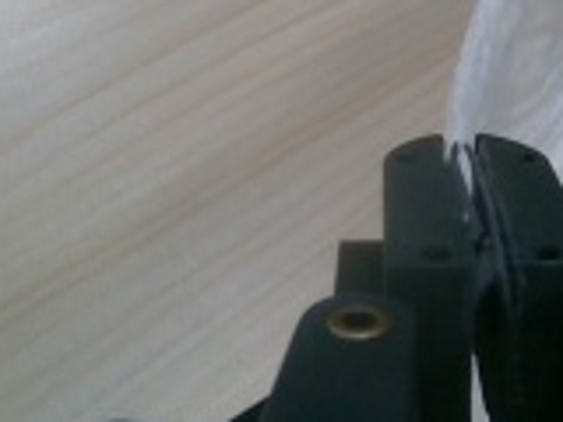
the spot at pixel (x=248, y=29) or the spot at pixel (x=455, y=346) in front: the spot at pixel (x=455, y=346)
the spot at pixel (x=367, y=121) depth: 0.224 meters
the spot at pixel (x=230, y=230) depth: 0.199 meters
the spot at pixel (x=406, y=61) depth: 0.239 meters
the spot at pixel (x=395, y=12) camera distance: 0.253 meters
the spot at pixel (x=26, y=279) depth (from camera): 0.187 meters
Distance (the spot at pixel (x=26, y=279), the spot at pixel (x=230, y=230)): 0.048 meters
